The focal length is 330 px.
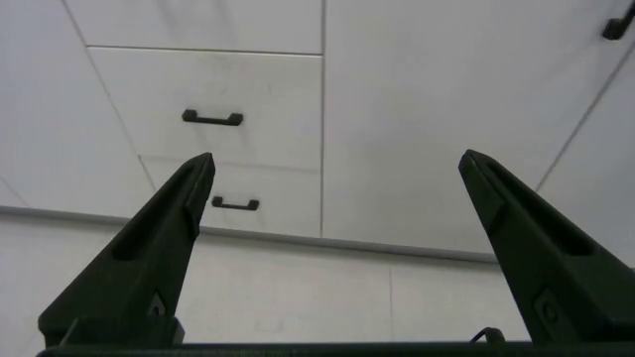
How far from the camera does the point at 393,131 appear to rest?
0.52 m

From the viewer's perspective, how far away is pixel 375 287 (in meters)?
0.77

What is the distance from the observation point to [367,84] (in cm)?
47.2

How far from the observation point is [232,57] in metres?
0.47

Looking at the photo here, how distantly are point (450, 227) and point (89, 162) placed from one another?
0.78m

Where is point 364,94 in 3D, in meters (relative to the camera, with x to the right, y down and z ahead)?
(0.070, -0.133, 0.485)

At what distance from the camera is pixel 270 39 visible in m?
0.45

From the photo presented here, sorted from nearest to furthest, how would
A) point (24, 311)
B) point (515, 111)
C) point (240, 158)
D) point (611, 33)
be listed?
point (611, 33) → point (515, 111) → point (240, 158) → point (24, 311)

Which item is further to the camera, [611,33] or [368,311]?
[368,311]

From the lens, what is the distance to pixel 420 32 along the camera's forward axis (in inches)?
16.25

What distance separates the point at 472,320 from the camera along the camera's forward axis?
0.72 metres

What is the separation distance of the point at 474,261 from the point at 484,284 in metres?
0.06

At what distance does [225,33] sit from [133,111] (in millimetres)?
251

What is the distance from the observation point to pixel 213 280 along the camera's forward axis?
78.0cm

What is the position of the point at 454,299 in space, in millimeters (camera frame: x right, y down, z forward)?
(315, 265, 746)

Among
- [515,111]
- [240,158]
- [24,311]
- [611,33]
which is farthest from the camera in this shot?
[24,311]

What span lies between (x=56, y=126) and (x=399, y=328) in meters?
0.82

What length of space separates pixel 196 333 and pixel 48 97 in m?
0.55

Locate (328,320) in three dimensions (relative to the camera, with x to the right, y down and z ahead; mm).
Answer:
(25, 300, 717)

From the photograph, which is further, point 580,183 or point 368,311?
point 368,311

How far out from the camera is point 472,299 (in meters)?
0.75

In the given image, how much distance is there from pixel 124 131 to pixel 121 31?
8.06 inches

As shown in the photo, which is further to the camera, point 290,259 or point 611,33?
point 290,259
